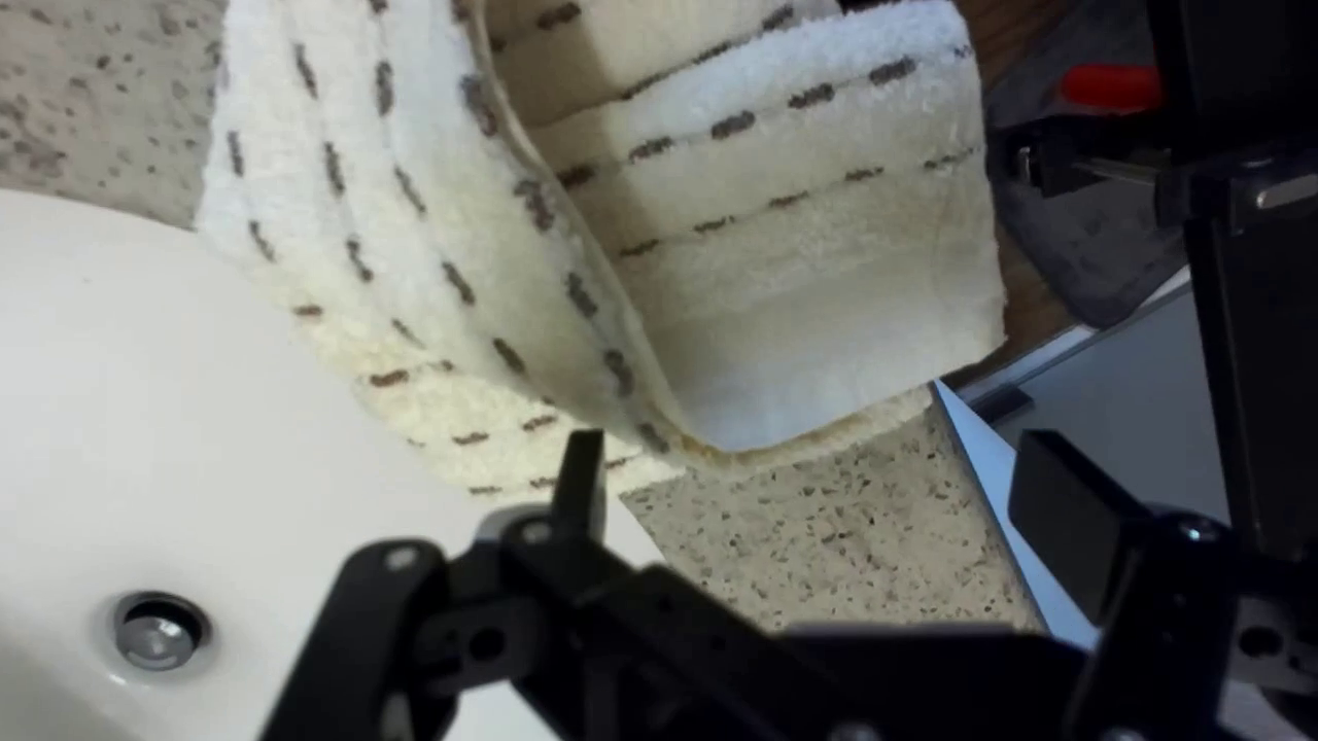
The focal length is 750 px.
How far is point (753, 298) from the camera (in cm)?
18.1
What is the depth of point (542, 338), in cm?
14.8
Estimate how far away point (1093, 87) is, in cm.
37.6
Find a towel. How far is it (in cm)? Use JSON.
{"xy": [611, 214], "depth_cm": 17.1}
